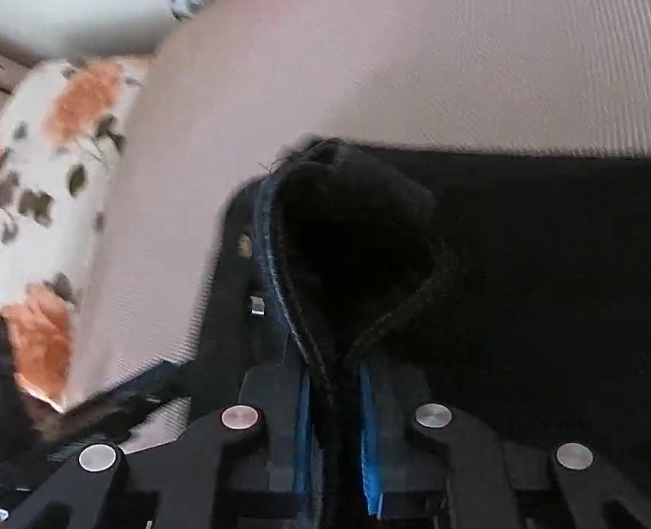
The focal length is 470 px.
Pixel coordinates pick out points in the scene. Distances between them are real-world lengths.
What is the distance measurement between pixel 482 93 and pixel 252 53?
271mm

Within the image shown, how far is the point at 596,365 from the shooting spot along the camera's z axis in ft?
0.451

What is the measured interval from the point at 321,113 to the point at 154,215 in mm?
261

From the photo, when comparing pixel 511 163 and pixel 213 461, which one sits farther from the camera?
pixel 511 163

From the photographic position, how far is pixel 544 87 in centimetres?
18.1

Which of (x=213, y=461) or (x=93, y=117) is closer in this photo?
(x=213, y=461)

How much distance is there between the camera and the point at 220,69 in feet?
1.467

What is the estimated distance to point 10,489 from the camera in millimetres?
178

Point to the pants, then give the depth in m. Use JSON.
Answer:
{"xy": [637, 283], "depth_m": 0.132}

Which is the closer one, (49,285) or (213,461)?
(213,461)

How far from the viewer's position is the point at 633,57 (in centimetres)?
14.9

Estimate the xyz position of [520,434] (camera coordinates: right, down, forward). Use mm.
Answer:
(68, 62, 148)

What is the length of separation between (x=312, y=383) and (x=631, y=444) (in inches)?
4.42

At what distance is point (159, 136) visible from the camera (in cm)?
53.2

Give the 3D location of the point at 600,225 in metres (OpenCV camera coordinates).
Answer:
(0.098, -0.011, 0.145)

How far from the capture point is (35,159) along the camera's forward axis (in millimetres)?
664

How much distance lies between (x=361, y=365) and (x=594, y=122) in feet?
0.468

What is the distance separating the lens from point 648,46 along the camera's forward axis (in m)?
0.143
